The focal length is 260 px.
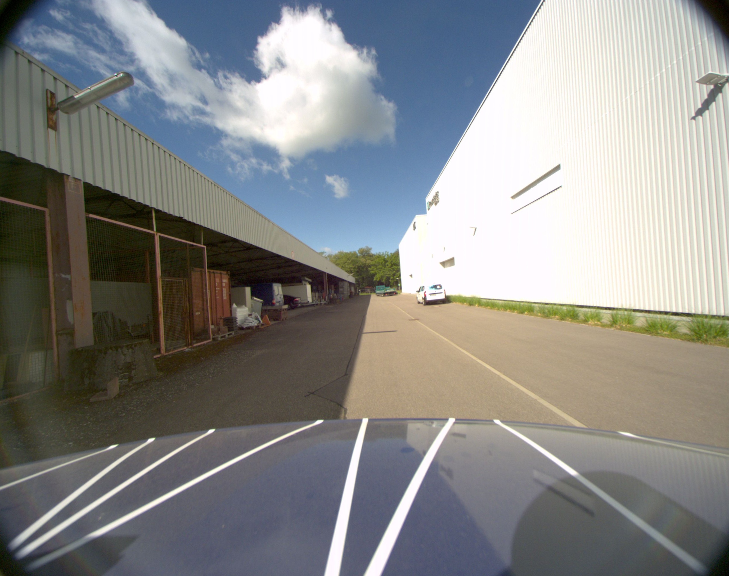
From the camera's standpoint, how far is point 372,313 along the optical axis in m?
18.2

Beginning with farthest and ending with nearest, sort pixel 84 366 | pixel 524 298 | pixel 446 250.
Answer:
pixel 446 250, pixel 524 298, pixel 84 366

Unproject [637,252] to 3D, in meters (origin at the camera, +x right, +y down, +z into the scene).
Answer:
(9.00, -1.27, 8.49)

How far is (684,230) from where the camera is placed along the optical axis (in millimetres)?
7189

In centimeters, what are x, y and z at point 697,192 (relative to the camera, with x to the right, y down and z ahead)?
(887, -263, 685)

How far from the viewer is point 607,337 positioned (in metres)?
6.73

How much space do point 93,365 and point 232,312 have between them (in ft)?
23.5

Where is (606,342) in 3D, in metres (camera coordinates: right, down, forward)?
(5.95, 1.28, 6.34)

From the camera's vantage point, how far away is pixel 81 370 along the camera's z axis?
4281 mm

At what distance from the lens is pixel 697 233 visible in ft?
22.7

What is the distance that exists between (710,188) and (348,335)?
35.6 ft

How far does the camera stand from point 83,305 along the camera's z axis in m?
4.82

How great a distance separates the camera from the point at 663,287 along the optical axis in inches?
306

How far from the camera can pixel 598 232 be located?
9.87 m

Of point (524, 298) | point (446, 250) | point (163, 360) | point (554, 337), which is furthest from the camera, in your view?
point (446, 250)

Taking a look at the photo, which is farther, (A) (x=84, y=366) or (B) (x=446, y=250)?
(B) (x=446, y=250)

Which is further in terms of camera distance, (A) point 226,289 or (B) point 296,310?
(B) point 296,310

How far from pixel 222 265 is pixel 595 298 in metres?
26.4

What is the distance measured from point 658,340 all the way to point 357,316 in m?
12.5

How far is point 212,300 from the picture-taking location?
395 inches

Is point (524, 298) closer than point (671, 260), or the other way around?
point (671, 260)

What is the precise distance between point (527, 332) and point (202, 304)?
11181mm

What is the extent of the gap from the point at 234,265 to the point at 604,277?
25.5 meters
